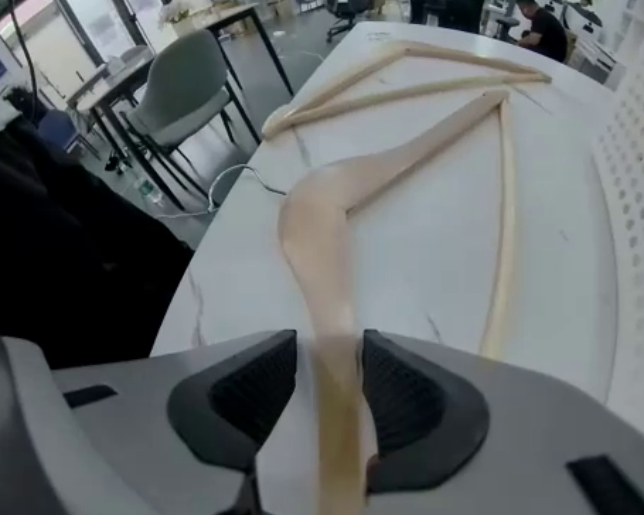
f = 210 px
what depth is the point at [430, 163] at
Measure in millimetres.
145 millimetres
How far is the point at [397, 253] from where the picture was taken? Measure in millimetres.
127 millimetres
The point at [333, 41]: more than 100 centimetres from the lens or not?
yes
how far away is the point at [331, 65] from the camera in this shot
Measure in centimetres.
22.7 centimetres
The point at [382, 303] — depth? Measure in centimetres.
11.9 centimetres
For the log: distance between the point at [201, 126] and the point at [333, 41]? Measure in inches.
92.8 inches
